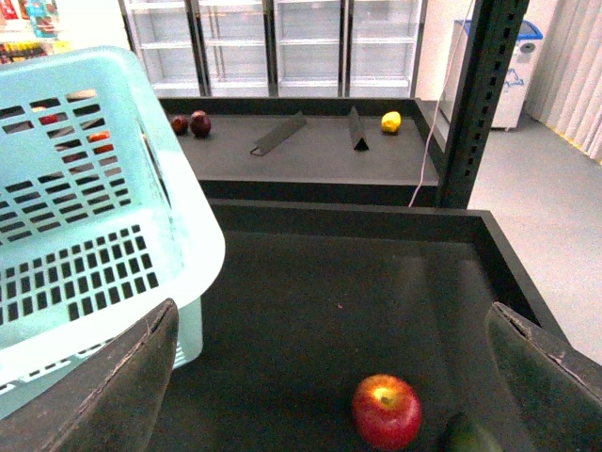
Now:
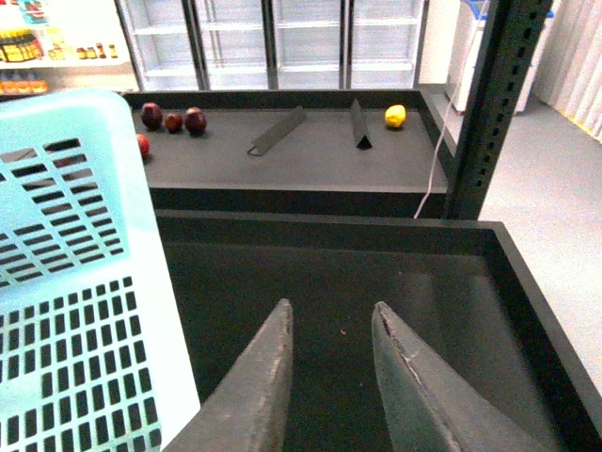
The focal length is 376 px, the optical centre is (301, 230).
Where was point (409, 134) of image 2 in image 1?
[404, 138]
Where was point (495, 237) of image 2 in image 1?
[483, 224]
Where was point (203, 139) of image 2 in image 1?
[208, 141]
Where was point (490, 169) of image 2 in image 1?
[476, 160]
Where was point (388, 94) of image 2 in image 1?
[384, 102]
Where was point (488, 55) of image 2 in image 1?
[473, 53]
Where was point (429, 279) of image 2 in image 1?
[422, 262]
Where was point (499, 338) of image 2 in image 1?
[485, 312]
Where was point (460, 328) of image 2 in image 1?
[450, 303]
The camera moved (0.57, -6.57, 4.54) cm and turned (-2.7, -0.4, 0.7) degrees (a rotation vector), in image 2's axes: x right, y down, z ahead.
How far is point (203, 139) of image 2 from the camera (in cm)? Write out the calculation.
Match in image 1: (208, 141)
Lens distortion: small
Without the rotation = (208, 141) rotated by (2.7, 0.4, -0.7) degrees = (208, 123)
Disparity in y = 123 - 139 = -16 px
Pixels from centre = 123 - 230 = -107 px
Depth = (focal length * move down - pixels from centre * move ahead) / disparity = (376 * (-6.57) - (-107) * 4.54) / (-16) = (-2470.32 - (-485.78)) / (-16) = -1984.54 / (-16) = 124.0 cm
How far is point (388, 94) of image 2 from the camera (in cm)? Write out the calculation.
Match in image 1: (384, 102)
Lens distortion: small
Without the rotation = (384, 102) rotated by (2.7, 0.4, -0.7) degrees = (387, 81)
Disparity in y = 81 - 94 = -13 px
Pixels from centre = 81 - 230 = -149 px
Depth = (focal length * move down - pixels from centre * move ahead) / disparity = (376 * (-6.57) - (-149) * 4.54) / (-13) = (-2470.32 - (-676.46)) / (-13) = -1793.86 / (-13) = 138.0 cm
